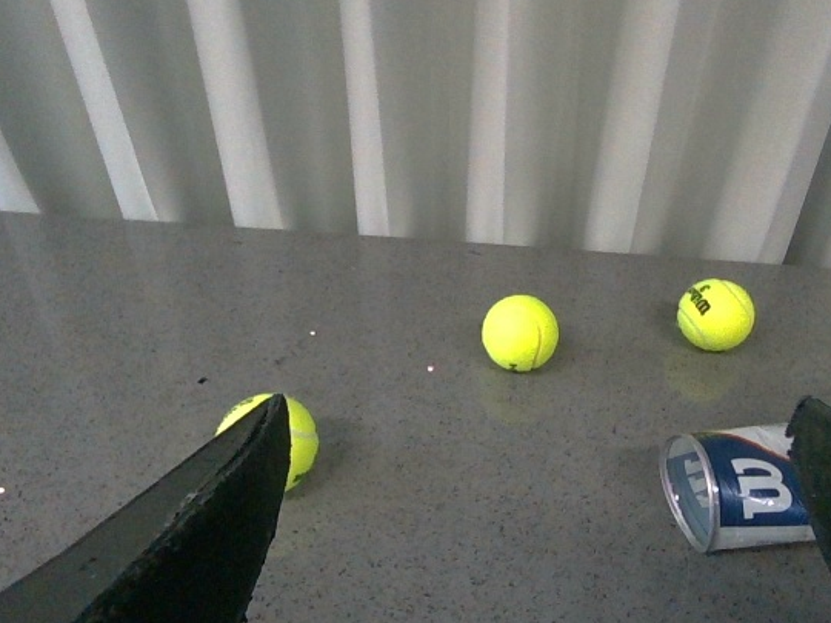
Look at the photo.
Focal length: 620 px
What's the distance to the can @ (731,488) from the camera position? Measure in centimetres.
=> From the viewpoint of this photo, the can @ (731,488) is 37.2 cm away.
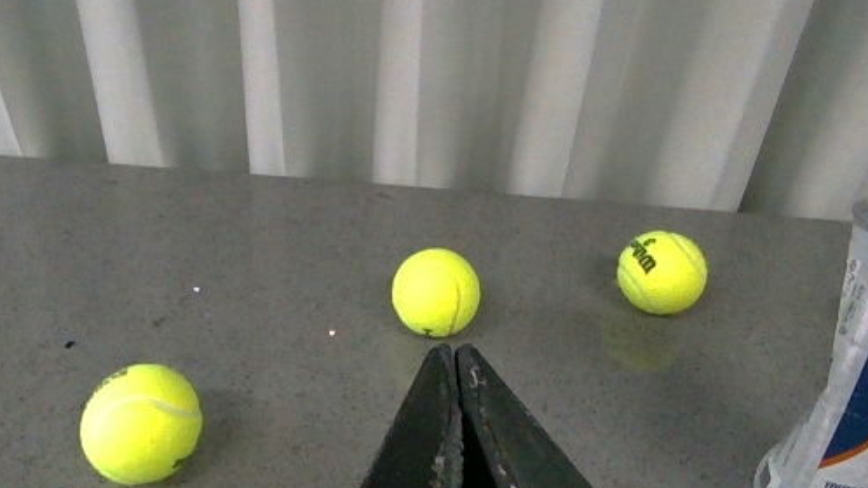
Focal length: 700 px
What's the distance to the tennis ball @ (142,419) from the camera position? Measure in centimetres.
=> From the viewpoint of this photo, the tennis ball @ (142,419) is 38.6 cm away.
